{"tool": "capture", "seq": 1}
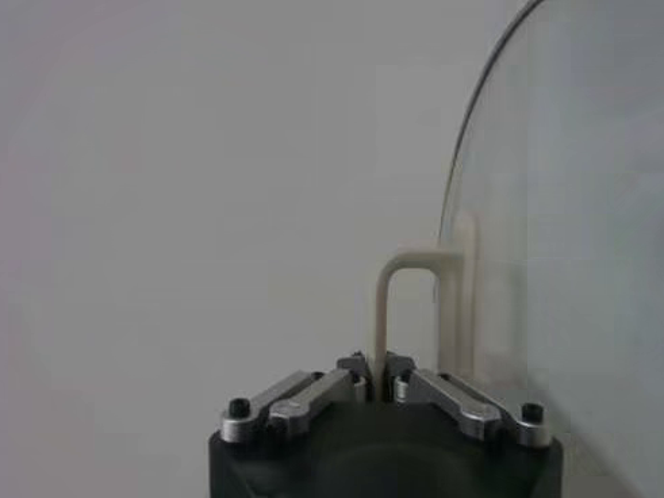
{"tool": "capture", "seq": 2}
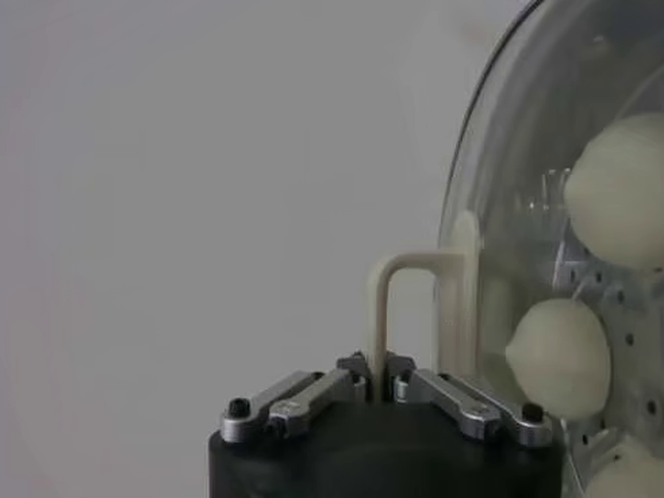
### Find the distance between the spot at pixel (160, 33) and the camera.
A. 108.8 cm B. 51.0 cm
B

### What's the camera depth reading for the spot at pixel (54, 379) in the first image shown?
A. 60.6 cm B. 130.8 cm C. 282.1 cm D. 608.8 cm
A

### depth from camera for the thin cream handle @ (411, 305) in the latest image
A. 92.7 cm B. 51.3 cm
B

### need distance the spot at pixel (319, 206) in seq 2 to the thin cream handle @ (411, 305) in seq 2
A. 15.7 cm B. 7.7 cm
A

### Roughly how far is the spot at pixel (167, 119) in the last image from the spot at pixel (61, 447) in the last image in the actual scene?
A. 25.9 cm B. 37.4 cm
B

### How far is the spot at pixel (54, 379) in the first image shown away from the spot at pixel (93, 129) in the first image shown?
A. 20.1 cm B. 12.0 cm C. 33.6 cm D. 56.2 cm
C

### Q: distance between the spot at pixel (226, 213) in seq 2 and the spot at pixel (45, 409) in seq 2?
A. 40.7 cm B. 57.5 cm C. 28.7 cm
C

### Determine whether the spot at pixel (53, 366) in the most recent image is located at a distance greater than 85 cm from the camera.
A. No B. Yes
A

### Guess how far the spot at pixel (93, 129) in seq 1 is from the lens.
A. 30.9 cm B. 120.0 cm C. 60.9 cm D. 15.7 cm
C

